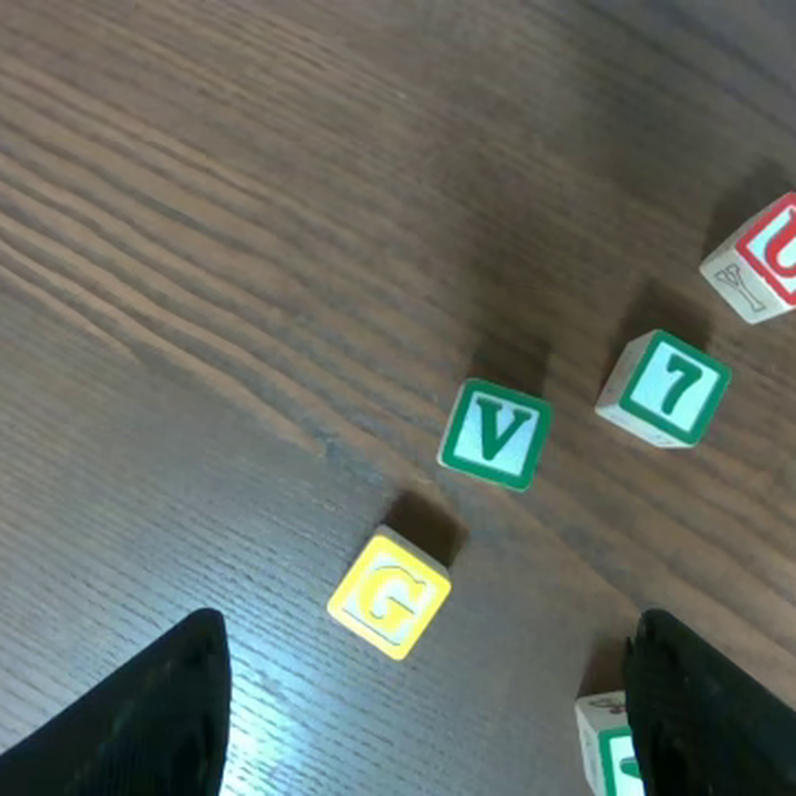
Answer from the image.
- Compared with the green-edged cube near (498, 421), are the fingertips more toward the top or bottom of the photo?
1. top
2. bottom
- 2.
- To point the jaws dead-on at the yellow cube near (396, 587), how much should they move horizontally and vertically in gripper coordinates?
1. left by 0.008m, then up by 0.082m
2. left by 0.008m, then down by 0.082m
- 2.
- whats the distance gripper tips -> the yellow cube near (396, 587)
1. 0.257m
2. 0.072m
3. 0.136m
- 3.
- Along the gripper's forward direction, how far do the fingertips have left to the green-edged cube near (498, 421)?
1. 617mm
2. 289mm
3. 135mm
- 3.
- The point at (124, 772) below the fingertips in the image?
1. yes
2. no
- 1.
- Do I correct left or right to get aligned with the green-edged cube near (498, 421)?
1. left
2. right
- 2.
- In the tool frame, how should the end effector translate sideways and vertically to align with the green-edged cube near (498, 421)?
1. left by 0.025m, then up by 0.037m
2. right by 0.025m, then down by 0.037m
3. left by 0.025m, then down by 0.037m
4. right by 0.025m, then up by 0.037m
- 2.
